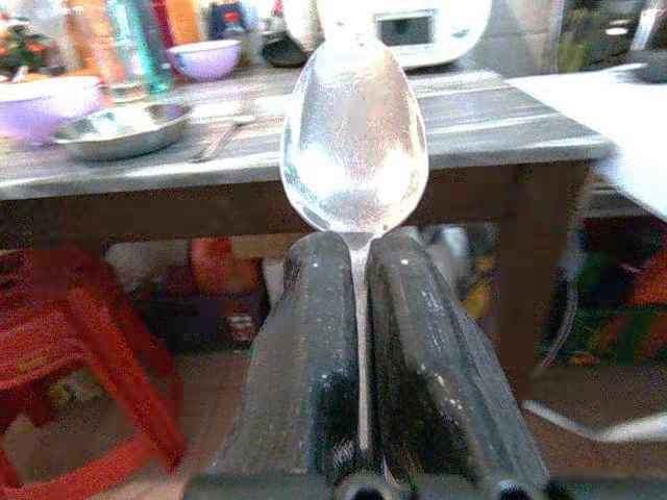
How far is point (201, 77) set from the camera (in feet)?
2.776

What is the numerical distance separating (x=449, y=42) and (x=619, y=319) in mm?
674

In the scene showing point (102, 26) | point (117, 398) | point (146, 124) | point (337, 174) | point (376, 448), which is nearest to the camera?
point (376, 448)

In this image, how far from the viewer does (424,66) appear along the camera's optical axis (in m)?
0.715

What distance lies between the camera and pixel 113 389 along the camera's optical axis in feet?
2.571

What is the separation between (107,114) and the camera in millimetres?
542

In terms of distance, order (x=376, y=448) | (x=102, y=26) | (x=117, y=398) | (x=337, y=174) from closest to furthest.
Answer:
1. (x=376, y=448)
2. (x=337, y=174)
3. (x=102, y=26)
4. (x=117, y=398)

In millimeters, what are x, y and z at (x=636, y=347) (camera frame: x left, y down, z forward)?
(-675, 229, 946)

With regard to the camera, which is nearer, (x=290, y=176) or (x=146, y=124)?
(x=290, y=176)

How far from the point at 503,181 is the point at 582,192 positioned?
7.8 centimetres

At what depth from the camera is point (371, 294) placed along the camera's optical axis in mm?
84

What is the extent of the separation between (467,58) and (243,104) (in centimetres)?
45.4

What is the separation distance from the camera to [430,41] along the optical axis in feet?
2.327

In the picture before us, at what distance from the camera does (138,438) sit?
835 millimetres

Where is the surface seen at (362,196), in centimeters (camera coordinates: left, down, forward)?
(-0.8, -1.3, 11.6)

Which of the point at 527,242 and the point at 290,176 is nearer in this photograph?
the point at 290,176

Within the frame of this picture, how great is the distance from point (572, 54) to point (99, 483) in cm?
126.5

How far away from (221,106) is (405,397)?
64.8cm

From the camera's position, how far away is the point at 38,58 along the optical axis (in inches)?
34.76

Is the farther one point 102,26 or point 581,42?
point 581,42

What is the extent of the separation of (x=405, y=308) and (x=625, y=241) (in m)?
0.963

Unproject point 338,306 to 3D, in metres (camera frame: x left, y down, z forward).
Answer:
(-0.001, 0.010, 0.067)

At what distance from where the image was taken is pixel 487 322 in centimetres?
58.3
